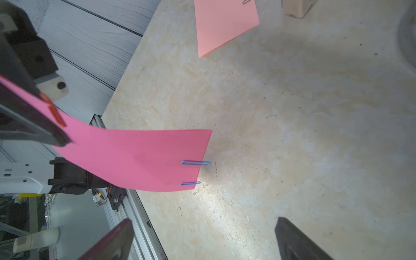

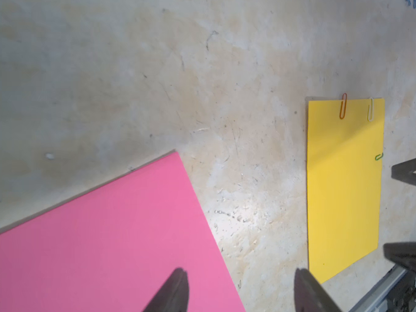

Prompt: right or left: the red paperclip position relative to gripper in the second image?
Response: right

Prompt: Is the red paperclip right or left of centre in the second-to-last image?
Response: left

